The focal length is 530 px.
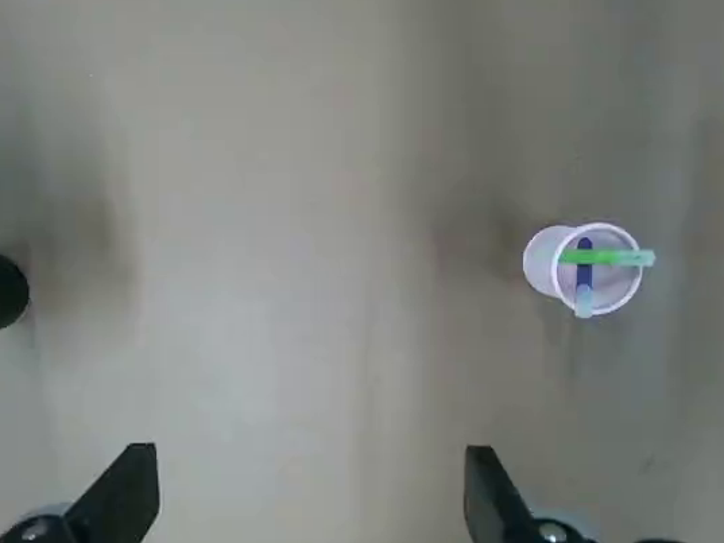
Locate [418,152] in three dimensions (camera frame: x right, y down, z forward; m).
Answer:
(0.063, -0.134, 0.596)

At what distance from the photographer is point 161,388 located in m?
0.611

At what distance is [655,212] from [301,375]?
454mm

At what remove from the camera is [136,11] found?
1.855 feet

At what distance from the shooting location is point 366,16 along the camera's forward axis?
0.577 m

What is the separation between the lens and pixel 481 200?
0.605 metres

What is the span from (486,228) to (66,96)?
0.495 m

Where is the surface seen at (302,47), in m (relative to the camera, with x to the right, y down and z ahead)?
(-0.066, -0.246, 0.578)

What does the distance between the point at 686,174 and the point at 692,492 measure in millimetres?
391

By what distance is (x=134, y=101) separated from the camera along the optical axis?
22.65 inches

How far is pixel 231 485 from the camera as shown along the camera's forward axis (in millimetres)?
626

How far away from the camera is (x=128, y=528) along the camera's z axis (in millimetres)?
121

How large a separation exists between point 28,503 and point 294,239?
1.523 ft

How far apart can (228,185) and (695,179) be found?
53.4 centimetres

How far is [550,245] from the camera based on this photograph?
21.62 inches

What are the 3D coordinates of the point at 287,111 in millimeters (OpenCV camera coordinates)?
(-83, -179, 584)

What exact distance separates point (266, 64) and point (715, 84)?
0.502 metres

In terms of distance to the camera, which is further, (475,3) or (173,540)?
(173,540)

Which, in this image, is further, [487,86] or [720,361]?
[720,361]

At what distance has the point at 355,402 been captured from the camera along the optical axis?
62.2 cm
